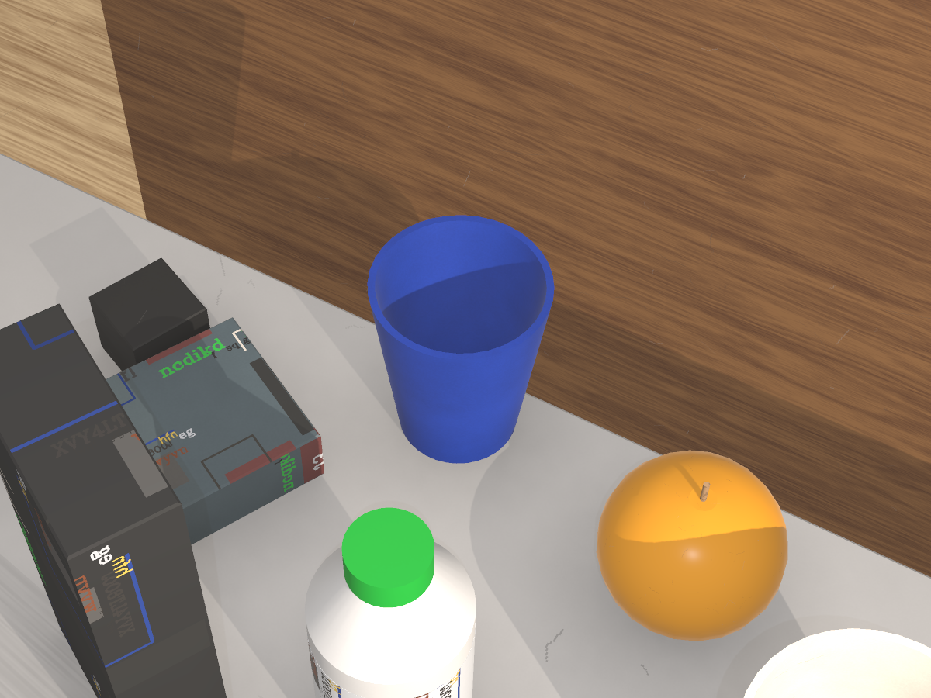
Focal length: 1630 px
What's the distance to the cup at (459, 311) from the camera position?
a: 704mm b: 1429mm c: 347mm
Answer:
a: 704mm
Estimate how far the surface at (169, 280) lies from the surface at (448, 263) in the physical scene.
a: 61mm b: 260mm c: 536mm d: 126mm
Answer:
d: 126mm
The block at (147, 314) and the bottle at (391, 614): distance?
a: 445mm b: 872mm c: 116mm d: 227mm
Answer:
d: 227mm
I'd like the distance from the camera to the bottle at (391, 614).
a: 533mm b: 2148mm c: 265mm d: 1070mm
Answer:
a: 533mm
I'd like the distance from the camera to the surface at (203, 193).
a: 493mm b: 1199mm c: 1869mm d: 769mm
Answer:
b: 1199mm
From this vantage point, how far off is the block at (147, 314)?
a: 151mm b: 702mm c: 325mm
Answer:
b: 702mm
